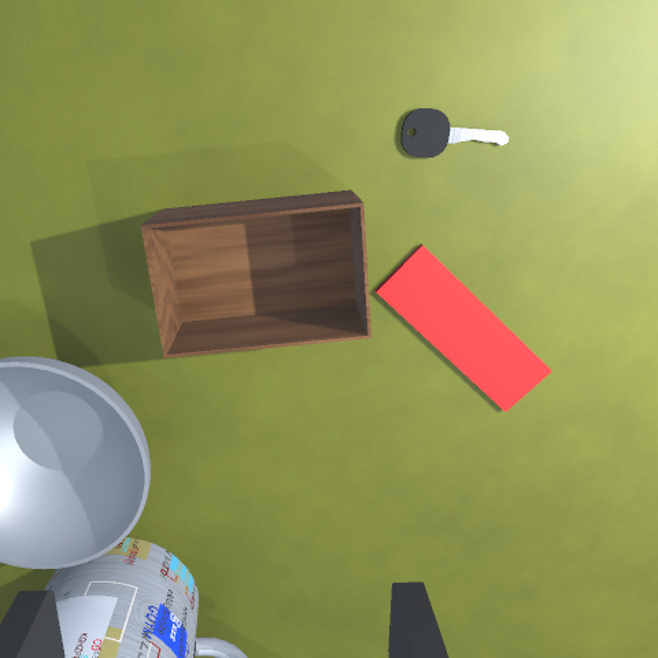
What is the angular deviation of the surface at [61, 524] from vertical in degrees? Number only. 39
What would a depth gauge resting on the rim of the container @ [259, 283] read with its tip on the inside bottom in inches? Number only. 1.9
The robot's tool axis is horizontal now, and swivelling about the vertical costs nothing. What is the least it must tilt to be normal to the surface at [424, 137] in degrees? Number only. 90
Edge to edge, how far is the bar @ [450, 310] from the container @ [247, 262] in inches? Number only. 0.4
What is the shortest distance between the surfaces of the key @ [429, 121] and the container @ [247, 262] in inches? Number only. 1.2
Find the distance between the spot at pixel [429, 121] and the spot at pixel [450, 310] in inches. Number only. 3.8
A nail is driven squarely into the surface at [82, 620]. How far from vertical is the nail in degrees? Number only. 88
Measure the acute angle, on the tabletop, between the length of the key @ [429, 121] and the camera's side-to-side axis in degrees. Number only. 6
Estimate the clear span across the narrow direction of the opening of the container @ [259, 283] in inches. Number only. 2.3
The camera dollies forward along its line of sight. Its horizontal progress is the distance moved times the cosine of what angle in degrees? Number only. 71
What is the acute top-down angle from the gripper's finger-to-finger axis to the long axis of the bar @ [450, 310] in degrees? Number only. 43
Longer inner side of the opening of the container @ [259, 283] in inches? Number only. 3.6
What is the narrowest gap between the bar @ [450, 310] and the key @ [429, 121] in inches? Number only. 1.7
